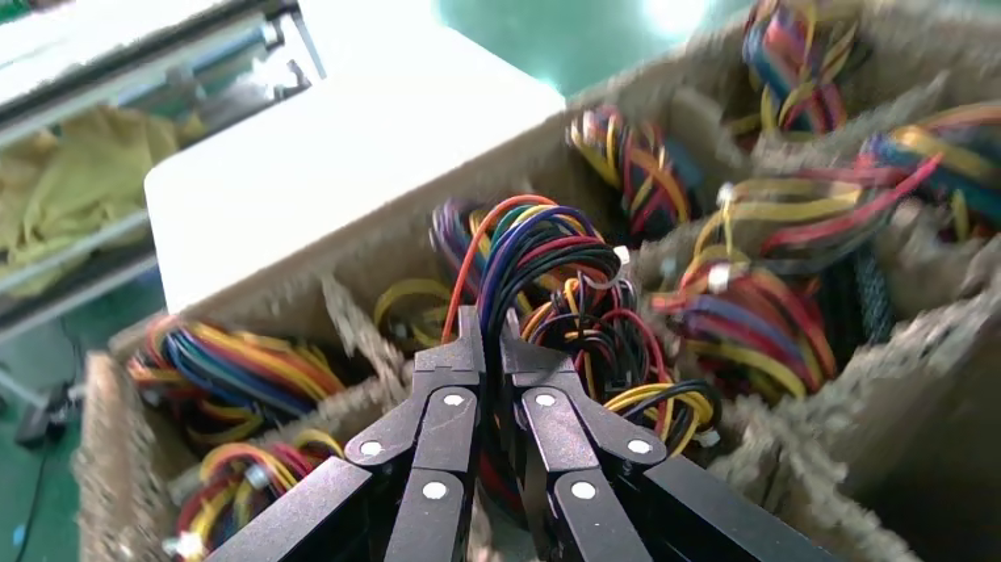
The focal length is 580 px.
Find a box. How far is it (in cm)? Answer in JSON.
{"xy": [859, 432], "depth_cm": 18.4}
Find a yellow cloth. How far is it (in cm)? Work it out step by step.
Pixel: (66, 177)
Edges: (57, 135), (100, 228)
Size in the image = √((100 − 57)² + (228 − 135)²) = 102 px
Physical size ≈ 22.8 cm
Depth = focal length × physical size ÷ size in the image = 580 × 22.8 ÷ 102 = 129.6 cm
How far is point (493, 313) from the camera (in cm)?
14.9
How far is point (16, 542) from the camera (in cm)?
145.5
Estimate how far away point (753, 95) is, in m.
0.298
